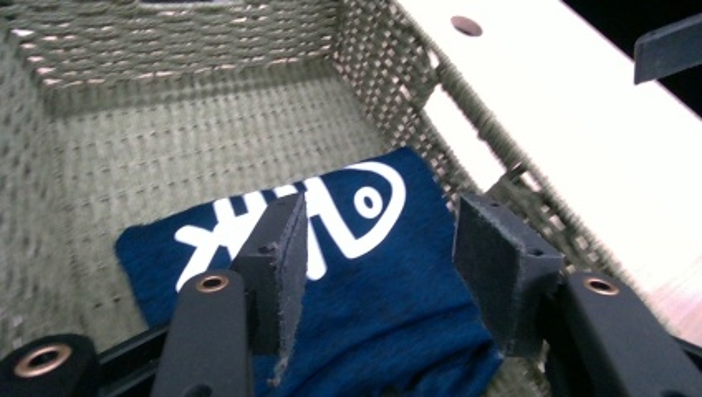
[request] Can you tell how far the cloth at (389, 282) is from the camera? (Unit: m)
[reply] 0.215m
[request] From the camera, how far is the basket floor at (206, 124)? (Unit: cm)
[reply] 30.8cm
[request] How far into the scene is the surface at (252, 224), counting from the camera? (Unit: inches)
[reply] 8.3in
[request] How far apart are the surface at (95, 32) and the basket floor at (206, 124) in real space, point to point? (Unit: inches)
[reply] 4.0in
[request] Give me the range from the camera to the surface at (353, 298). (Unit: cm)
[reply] 20.8cm
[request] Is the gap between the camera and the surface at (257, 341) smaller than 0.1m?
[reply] yep
